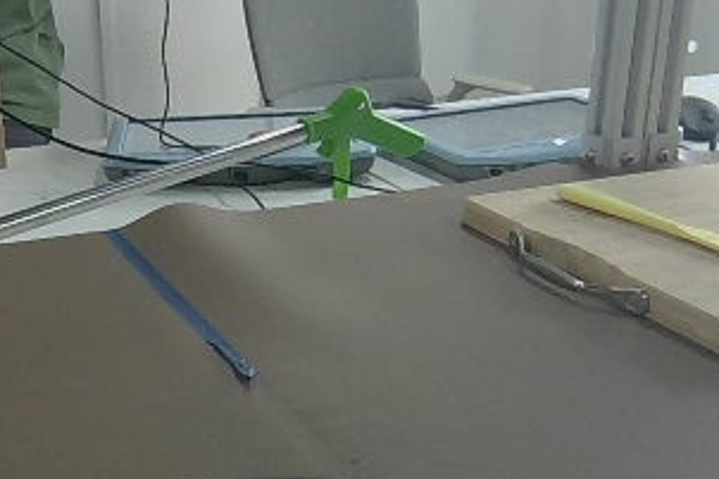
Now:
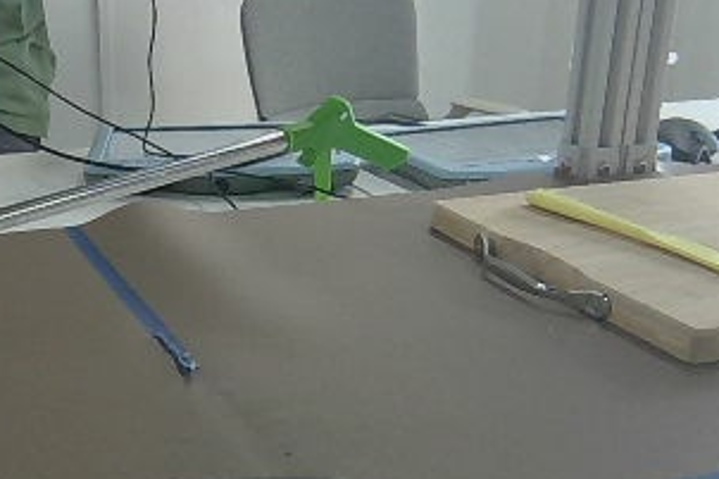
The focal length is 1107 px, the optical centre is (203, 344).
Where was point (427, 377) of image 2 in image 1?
[478, 380]
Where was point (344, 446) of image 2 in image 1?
[405, 452]
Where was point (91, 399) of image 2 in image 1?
[155, 409]
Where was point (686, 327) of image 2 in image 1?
out of view
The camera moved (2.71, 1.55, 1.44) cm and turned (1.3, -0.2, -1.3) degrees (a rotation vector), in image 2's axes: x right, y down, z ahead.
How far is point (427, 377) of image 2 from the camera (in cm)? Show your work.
Match in image 1: (478, 380)
Lens distortion: small
With the camera's turn undone = (478, 380) rotated by (-1.3, 0.2, 1.3) degrees = (481, 411)
Disparity in x = 481 - 427 = 54 px
Pixels from centre = 481 - 203 = 278 px
Depth = (focal length * move right - pixels from centre * move ahead) / disparity = (1107 * 2.71 - 278 * 1.44) / 54 = (2999.97 - 400.32) / 54 = 2599.65 / 54 = 48.1 cm
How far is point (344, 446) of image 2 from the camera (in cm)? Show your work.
Match in image 1: (405, 452)
Lens distortion: small
With the camera's turn undone = (405, 452) rotated by (-1.3, 0.2, 1.3) degrees = (407, 482)
Disparity in x = 407 - 344 = 63 px
Pixels from centre = 407 - 203 = 204 px
Depth = (focal length * move right - pixels from centre * move ahead) / disparity = (1107 * 2.71 - 204 * 1.44) / 63 = (2999.97 - 293.76) / 63 = 2706.21 / 63 = 43.0 cm
